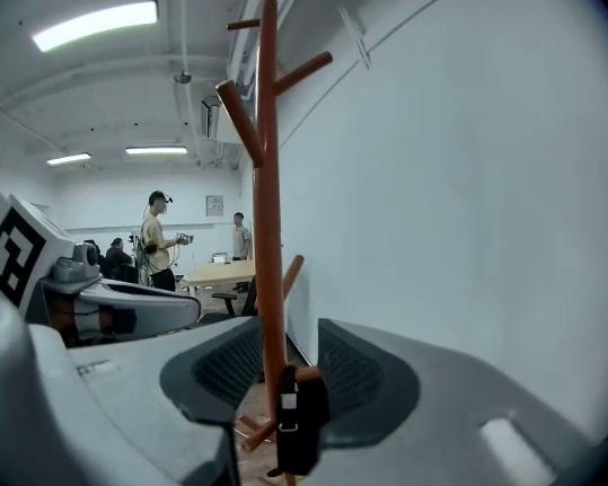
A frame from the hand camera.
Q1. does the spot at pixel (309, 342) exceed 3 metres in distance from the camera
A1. Nope

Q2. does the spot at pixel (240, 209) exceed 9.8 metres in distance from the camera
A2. Nope

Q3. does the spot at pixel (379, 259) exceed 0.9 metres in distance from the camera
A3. Nope

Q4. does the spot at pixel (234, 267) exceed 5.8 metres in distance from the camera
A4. Nope

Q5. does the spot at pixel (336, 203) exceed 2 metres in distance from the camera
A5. Nope

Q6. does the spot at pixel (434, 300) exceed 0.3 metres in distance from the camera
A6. Yep

